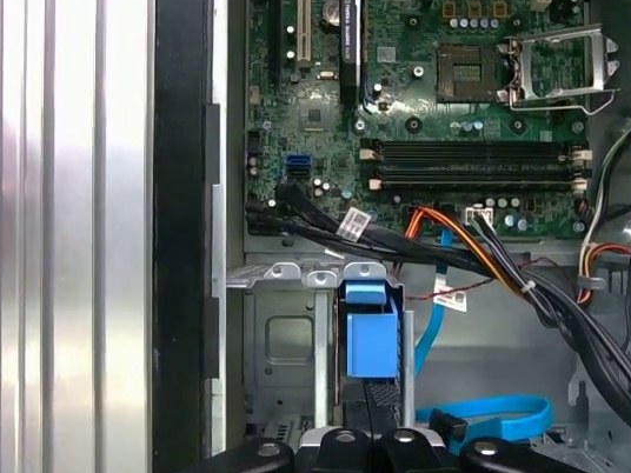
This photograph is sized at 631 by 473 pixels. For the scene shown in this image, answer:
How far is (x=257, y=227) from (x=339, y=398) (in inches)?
6.37

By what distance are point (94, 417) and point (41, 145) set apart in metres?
0.211

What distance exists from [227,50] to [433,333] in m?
0.193

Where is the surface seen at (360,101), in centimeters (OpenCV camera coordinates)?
(3.3, -9.6, 33.0)

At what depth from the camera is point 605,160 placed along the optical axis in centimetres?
32.1

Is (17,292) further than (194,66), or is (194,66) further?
(17,292)

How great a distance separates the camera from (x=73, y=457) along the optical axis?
36.3 cm

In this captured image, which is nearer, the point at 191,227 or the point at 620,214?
the point at 191,227

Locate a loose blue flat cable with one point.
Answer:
(495, 422)

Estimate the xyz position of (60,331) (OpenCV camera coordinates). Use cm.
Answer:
(-19.4, 7.2, 36.3)

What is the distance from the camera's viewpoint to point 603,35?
0.978ft

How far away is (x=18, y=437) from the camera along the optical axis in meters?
0.365

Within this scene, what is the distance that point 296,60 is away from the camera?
0.331 metres

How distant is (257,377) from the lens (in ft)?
1.146

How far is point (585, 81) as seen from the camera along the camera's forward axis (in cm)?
31.5

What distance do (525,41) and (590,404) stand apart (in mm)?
247

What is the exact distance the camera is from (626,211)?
32.8cm

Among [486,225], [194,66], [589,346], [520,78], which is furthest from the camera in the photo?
[520,78]
